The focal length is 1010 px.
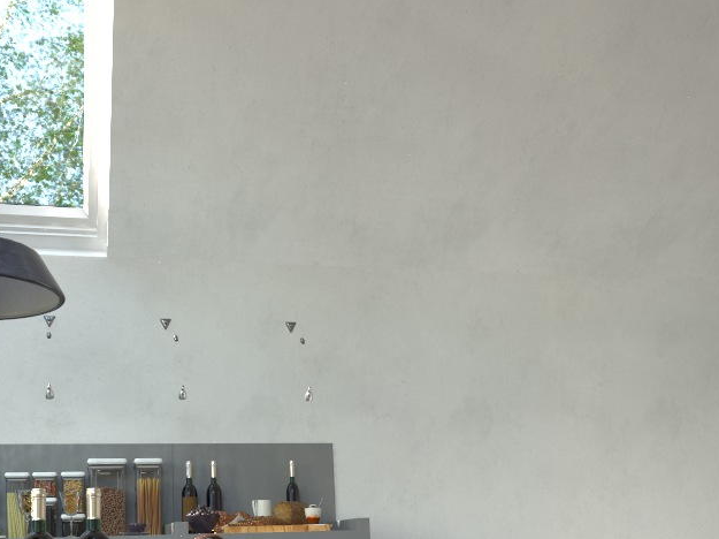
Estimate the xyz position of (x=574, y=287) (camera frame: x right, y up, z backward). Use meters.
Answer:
(1.14, -0.10, -5.39)

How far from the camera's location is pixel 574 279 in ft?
17.7

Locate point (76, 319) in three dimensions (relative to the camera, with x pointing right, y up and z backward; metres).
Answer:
(-1.31, -0.23, -4.62)

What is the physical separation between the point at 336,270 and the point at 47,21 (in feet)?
5.67

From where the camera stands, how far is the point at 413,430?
493cm

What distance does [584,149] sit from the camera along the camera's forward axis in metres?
5.01

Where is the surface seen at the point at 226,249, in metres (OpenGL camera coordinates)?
(-0.64, 0.09, -4.86)

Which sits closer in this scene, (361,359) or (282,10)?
(282,10)

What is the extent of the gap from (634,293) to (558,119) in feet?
3.77

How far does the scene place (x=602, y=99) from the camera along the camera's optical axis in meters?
4.89

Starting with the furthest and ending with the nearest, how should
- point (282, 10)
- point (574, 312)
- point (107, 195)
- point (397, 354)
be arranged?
point (574, 312) > point (397, 354) > point (107, 195) > point (282, 10)

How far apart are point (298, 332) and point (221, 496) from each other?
90cm

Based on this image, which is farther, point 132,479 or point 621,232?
point 621,232

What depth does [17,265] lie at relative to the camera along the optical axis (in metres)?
1.99

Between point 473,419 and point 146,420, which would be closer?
point 146,420

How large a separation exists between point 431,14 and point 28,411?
2.50m

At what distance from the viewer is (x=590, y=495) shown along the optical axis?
5.09 meters

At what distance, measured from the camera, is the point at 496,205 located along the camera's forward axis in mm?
5070

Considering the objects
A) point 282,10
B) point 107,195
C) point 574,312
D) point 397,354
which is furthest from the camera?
point 574,312

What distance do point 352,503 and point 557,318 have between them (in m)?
1.49

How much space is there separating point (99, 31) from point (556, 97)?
2067 millimetres

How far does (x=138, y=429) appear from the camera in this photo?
4.56m

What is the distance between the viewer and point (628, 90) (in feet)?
16.1
